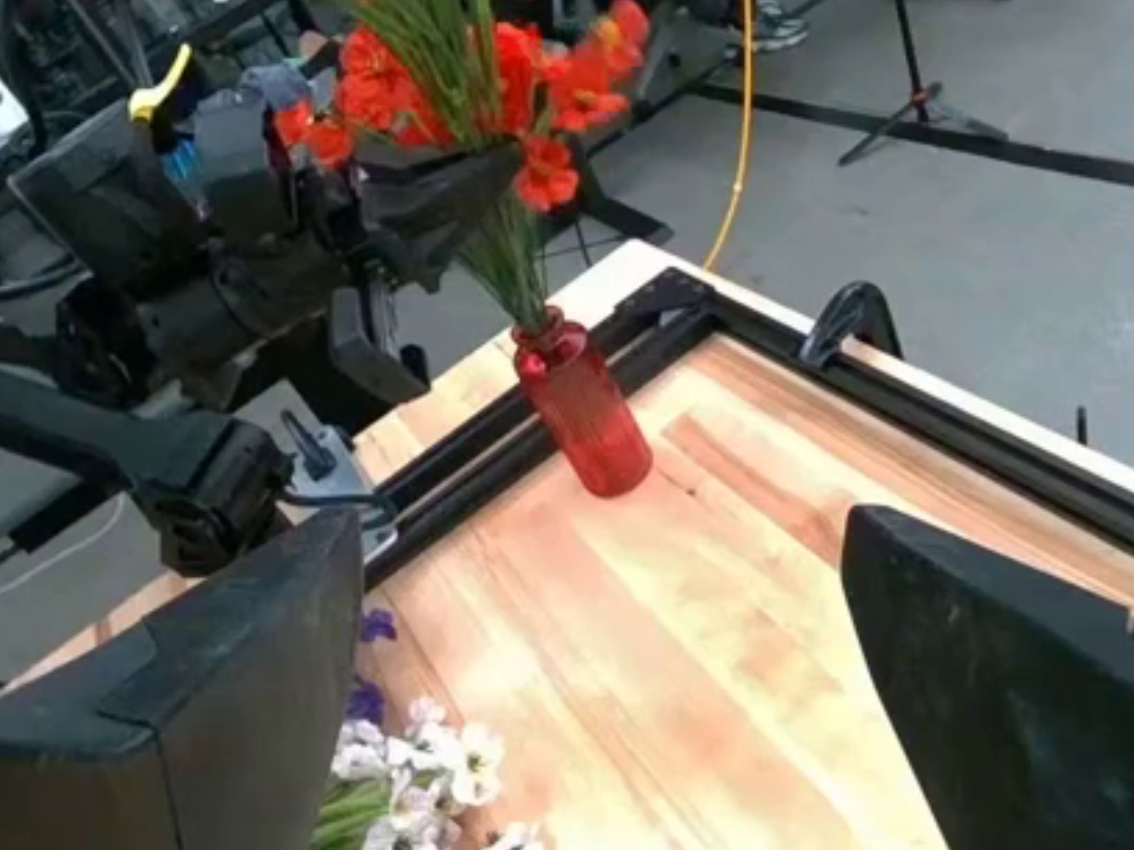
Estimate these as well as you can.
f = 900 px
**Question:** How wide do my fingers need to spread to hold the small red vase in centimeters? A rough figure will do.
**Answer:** 5

